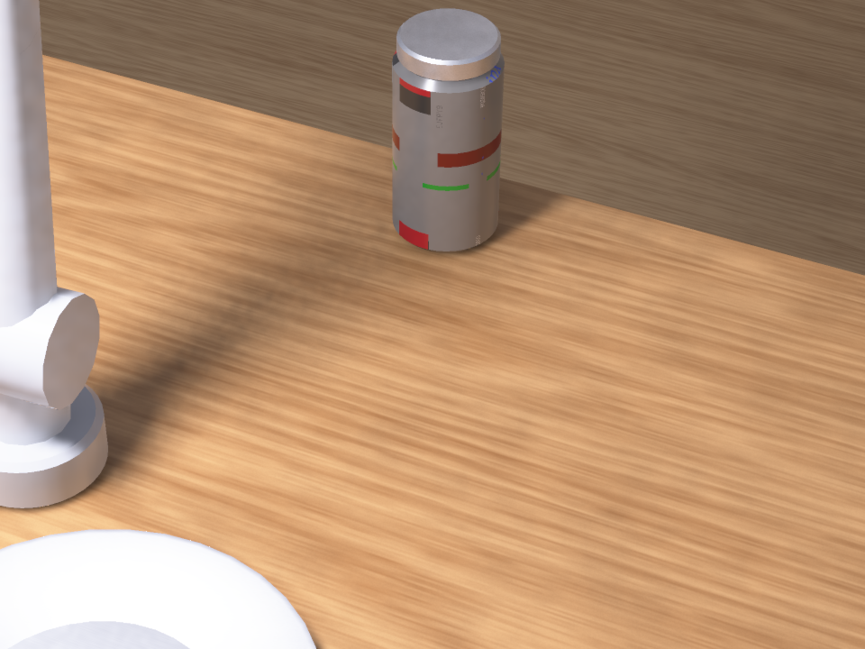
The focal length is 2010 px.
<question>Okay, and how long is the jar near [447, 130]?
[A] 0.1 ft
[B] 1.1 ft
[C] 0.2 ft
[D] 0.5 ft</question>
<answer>D</answer>
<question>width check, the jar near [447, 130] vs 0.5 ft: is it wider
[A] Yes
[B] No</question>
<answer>B</answer>
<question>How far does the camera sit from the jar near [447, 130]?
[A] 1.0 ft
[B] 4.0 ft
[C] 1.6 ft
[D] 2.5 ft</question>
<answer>B</answer>
